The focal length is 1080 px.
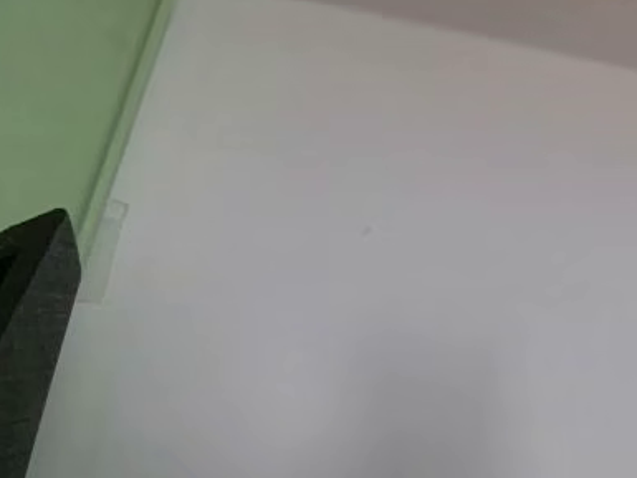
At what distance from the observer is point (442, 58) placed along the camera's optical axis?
0.32 m

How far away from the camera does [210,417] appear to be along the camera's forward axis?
0.26 m

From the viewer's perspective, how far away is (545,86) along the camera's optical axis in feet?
1.05

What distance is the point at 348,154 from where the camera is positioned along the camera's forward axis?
0.30 meters

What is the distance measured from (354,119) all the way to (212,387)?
91 mm

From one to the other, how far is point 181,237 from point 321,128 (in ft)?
0.17

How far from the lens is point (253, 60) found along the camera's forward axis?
12.36 inches

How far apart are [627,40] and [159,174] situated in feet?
0.50

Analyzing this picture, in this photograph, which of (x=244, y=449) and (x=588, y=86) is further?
(x=588, y=86)

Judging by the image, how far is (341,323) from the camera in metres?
0.27

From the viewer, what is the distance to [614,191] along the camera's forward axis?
0.989 feet

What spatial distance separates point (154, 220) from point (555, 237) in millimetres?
107

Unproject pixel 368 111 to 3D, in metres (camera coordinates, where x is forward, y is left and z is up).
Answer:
(0.308, -0.015, 0.036)

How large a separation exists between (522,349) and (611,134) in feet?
0.26

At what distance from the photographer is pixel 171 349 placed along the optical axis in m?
0.26

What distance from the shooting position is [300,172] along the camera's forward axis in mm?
295

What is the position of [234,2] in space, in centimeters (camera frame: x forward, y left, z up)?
(32.6, 2.4, 7.0)

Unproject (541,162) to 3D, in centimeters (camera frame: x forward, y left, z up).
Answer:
(30.5, -6.4, 2.2)

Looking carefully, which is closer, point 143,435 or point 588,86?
point 143,435

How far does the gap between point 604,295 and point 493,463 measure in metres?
0.06
